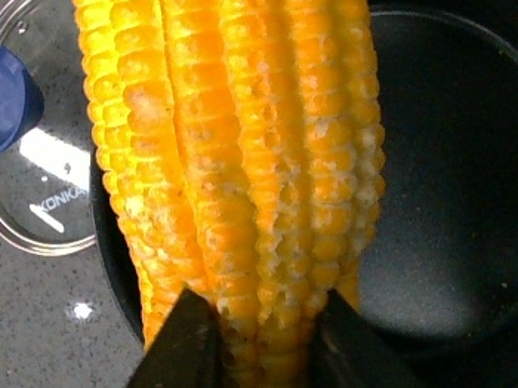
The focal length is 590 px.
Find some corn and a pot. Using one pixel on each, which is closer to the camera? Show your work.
Corn: pixel (228, 88), depth ≈ 8.5 cm
Pot: pixel (487, 205), depth ≈ 22.0 cm
Depths: 8.5 < 22.0
Closer to the camera: corn
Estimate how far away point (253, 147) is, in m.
0.085
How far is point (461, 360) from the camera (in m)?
0.217
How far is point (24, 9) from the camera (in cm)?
37.0
